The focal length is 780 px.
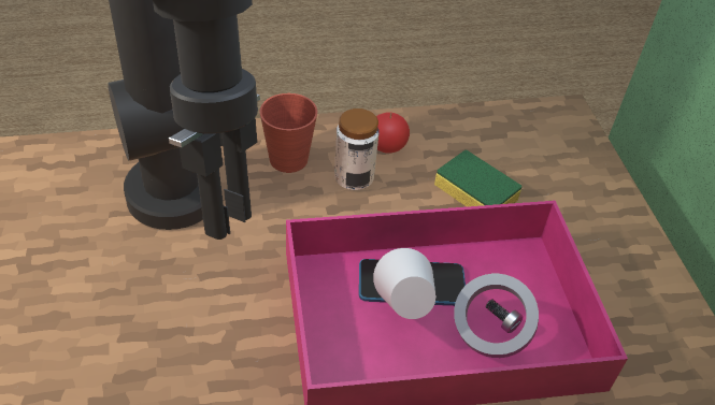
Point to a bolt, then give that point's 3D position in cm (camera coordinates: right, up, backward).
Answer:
(504, 316), at (19.2, -14.9, -103.3)

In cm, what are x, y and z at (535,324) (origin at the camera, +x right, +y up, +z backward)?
(22.3, -15.3, -99.0)

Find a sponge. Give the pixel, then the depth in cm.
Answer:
[476, 182], 119.1 cm

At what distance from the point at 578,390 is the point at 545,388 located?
0.048 meters

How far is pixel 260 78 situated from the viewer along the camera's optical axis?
105.49 inches

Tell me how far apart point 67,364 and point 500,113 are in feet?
2.658

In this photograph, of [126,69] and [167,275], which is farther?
[167,275]

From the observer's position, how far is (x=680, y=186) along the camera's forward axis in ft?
4.271

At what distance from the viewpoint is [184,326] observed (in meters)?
1.016

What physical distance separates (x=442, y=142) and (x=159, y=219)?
1.577ft

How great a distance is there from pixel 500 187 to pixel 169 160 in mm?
490

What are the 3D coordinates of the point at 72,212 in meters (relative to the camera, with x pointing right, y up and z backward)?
(-0.423, -0.014, -1.141)

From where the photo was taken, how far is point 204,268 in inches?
42.72

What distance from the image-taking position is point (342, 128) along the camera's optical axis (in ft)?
3.708

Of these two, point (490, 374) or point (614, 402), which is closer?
point (490, 374)

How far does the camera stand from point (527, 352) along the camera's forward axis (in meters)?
1.021

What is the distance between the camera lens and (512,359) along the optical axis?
39.86 inches

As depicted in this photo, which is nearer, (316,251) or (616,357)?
(616,357)

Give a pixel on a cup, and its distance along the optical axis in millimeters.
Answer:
(405, 283), 964 millimeters

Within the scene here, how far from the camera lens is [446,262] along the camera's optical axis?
3.663ft
